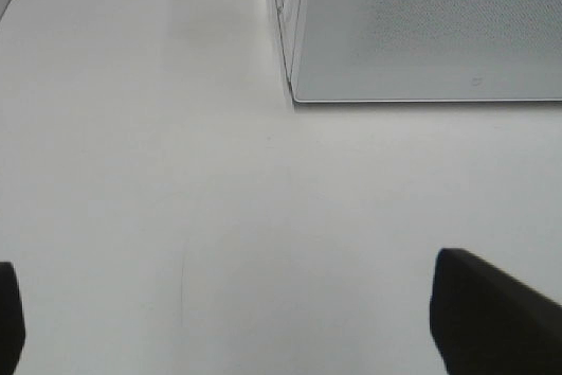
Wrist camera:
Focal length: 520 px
How do I get my jaws over to the microwave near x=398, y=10? Need all three directions. In mm, please.
154 millimetres to the right, 27 millimetres up, 354 millimetres forward

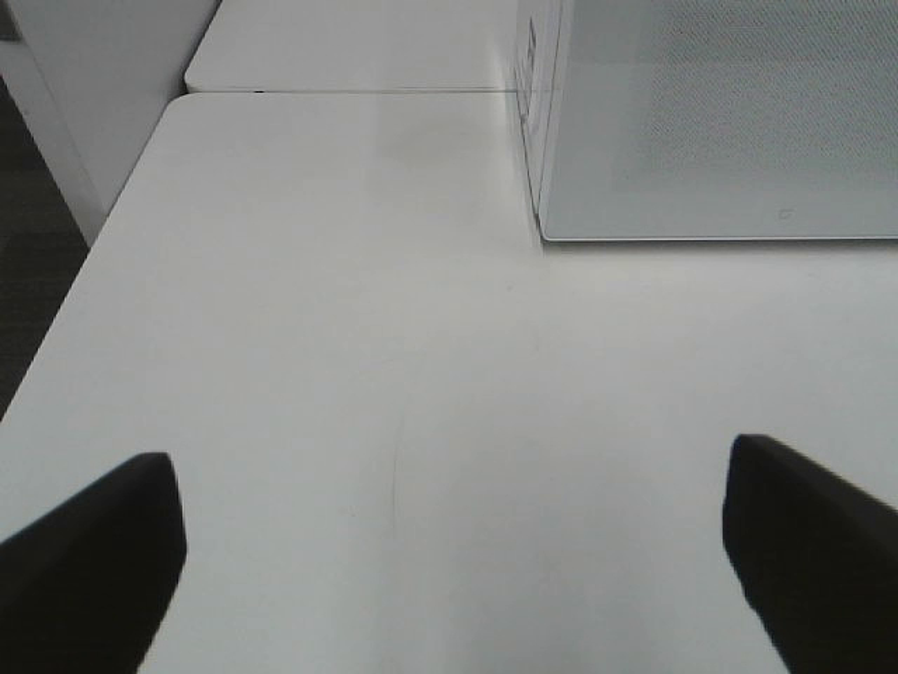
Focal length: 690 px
How do I get my jaws over to the microwave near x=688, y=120? Need all three directions. In mm, please.
159 millimetres to the right, 26 millimetres up, 354 millimetres forward

